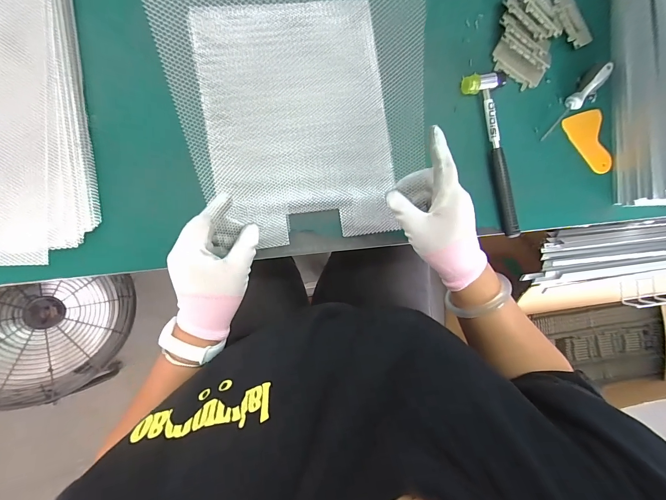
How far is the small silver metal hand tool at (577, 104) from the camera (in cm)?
49.9
